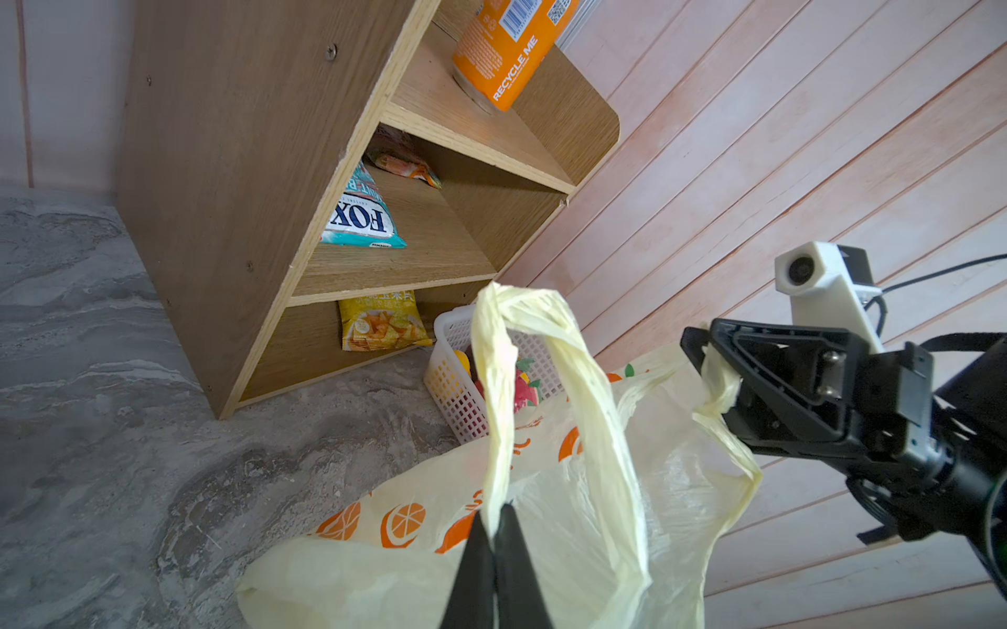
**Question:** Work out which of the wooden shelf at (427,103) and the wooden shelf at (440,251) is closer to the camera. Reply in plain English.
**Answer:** Going with the wooden shelf at (427,103).

